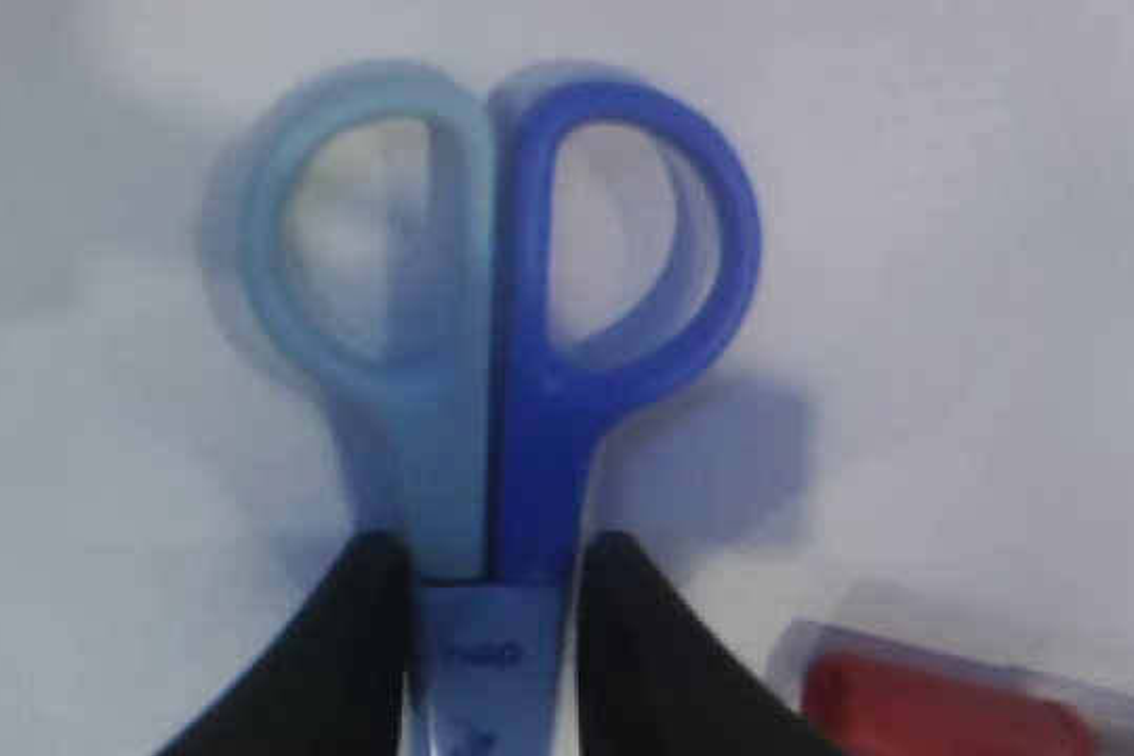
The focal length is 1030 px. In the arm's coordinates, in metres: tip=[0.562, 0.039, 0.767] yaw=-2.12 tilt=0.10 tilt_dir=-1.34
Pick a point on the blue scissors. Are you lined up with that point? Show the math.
Blue scissors: at (497, 422)
Going straight down, the gripper lands at: (492, 606)
Error right in the image ≈ 0.000 m
Error up in the image ≈ 0.025 m
Image right, in the arm's axes = (cos(yaw), sin(yaw)) = (cos(-2.12), sin(-2.12)) = (-0.522, -0.853)
Image up, in the arm's axes = (-sin(yaw), cos(yaw)) = (0.853, -0.522)
Move = error right × image right + error up × image up = 0.000 × (-0.522, -0.853) + 0.025 × (0.853, -0.522) = (0.021, -0.013) m
Target = tip + move = (0.562, 0.039) + (0.021, -0.013) = (0.583, 0.026) m
Distance to move = √(0.021² + (-0.013)²) = 0.025 m
Lined up (within 0.02 m)? 0.025 ≥ 0.02, so no
